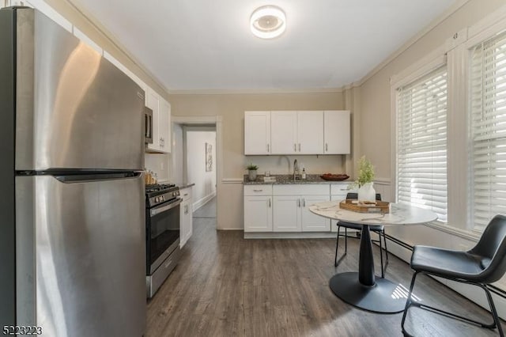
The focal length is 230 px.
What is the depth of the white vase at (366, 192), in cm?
208.6
